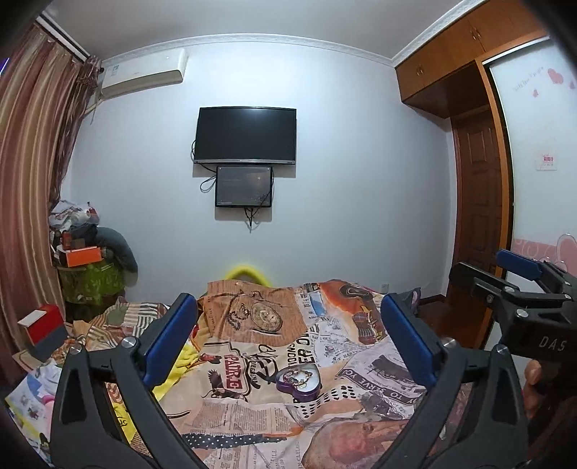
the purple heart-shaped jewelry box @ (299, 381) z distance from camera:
0.40 metres
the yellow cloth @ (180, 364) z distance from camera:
0.48 metres
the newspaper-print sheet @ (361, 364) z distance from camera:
0.42 metres
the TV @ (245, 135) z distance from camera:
1.43 metres
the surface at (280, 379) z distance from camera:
0.40 metres
